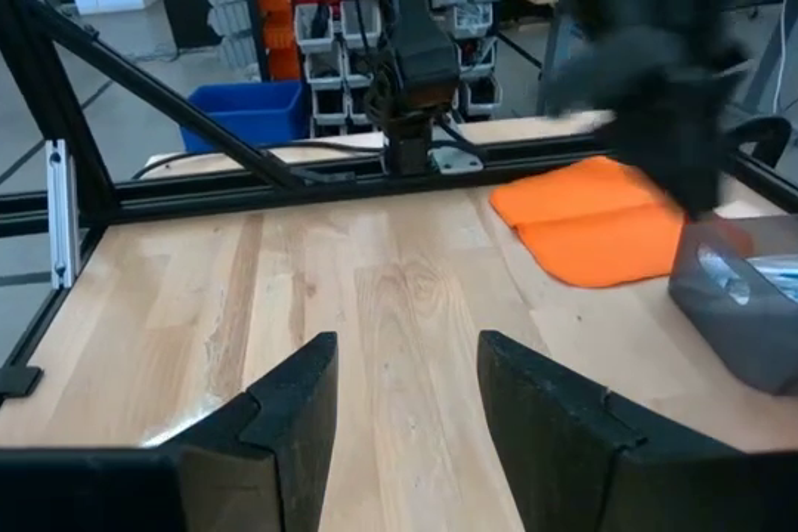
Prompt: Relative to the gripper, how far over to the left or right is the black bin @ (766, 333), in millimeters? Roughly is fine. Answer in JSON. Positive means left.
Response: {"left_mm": -253}

